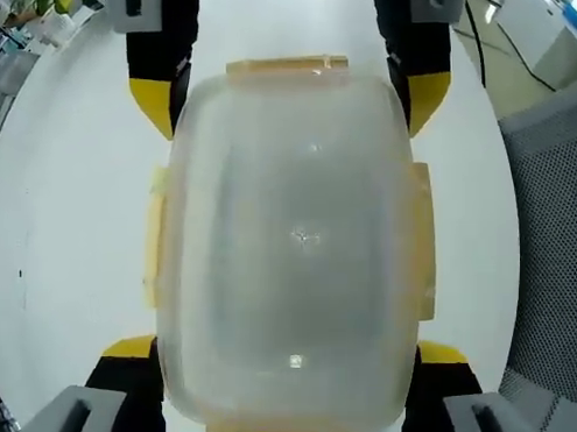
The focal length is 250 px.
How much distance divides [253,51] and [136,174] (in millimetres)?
161

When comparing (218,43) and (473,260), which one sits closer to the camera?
(473,260)

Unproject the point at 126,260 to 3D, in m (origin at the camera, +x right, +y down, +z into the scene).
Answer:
(-0.136, 0.036, 0.174)

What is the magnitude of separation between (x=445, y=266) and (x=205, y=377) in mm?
165

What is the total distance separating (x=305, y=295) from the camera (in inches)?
3.97

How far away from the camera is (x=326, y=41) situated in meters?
0.20

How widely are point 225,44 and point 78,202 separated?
0.23 meters

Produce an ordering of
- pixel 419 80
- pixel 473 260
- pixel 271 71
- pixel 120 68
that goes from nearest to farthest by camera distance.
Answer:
pixel 419 80 → pixel 271 71 → pixel 473 260 → pixel 120 68

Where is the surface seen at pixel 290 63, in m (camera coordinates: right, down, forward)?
(0.001, -0.077, 0.107)

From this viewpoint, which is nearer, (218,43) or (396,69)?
(396,69)

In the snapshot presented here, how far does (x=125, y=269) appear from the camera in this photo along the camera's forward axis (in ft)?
0.56

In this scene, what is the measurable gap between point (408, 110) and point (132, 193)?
8.36 inches

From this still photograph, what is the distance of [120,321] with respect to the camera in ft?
0.54

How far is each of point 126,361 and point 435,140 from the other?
235 millimetres

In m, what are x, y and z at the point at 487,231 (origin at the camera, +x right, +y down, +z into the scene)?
(0.157, 0.010, 0.147)

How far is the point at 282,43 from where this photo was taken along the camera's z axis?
0.20 metres

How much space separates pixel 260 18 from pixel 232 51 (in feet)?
0.23

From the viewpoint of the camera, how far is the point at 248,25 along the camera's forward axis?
0.22 m

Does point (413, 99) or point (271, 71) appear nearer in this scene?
point (413, 99)

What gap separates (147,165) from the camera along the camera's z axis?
0.19 meters

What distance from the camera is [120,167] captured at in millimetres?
194

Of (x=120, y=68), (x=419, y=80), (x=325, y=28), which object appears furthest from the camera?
(x=120, y=68)

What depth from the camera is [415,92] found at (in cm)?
8.0
